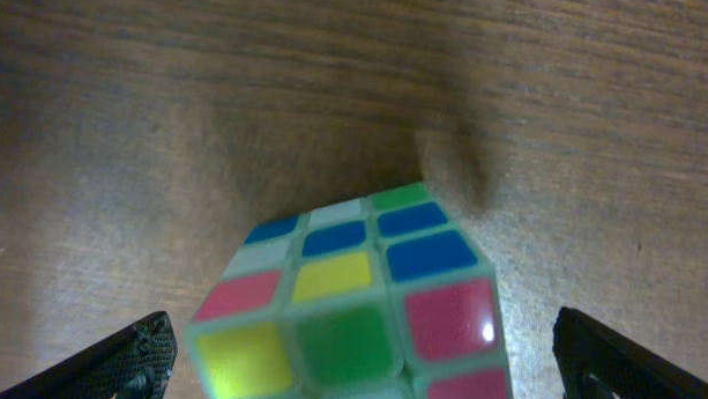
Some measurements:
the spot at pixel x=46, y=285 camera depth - 12 centimeters
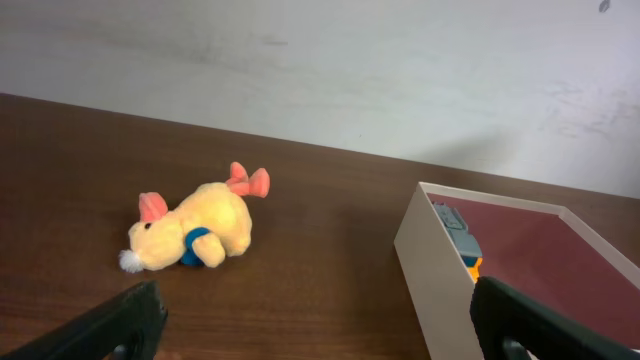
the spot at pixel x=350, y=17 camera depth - 52 centimeters
